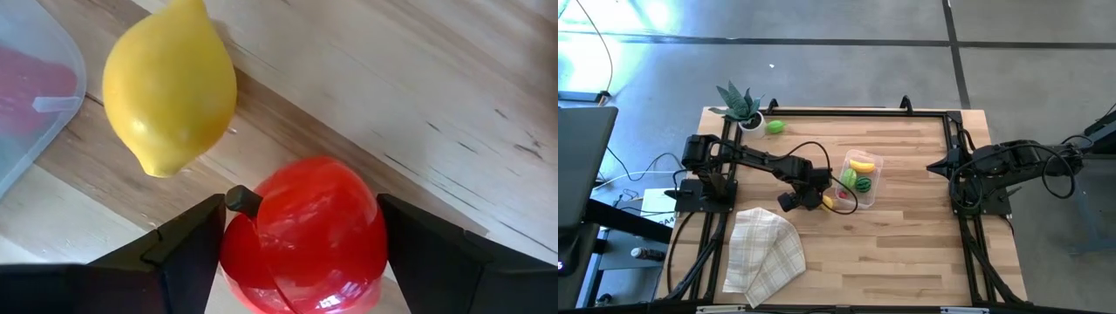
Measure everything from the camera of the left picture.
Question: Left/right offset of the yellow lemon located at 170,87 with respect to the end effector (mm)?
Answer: 42 mm left.

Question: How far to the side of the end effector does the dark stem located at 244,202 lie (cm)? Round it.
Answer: 2 cm left.

